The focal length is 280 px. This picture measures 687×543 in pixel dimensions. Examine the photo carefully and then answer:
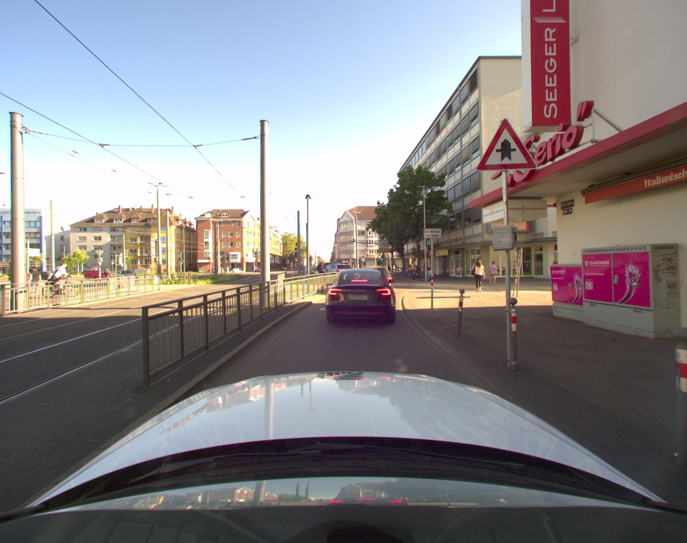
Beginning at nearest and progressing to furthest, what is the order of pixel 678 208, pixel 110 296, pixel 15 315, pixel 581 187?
pixel 678 208, pixel 581 187, pixel 15 315, pixel 110 296

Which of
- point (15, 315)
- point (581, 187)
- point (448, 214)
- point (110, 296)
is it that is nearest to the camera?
point (581, 187)

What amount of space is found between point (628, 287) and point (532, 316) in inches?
92.3

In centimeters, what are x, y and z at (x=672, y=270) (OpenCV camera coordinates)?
(605, -3, 540)

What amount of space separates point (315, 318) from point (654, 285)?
7.19 meters

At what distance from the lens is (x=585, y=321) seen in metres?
6.72

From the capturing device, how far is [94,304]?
1100cm

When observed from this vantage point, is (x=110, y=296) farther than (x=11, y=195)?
Yes

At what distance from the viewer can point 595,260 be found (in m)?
6.40

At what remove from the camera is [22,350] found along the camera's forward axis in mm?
4896

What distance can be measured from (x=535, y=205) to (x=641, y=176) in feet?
8.81

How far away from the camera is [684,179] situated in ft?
16.1

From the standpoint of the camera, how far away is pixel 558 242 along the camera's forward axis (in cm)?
804

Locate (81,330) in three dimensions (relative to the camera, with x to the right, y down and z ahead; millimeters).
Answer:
(-6047, 1328, 6407)

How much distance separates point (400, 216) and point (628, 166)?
22.8m

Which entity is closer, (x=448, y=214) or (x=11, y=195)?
(x=11, y=195)

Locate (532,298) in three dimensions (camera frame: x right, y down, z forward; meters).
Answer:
(7.73, 1.09, 11.89)

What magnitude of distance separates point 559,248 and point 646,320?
9.85 feet

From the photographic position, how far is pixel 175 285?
69.3ft

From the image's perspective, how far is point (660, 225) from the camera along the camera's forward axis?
18.4 feet

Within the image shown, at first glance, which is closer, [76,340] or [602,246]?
[76,340]

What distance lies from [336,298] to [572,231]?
6451 mm

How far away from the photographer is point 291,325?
24.2 ft
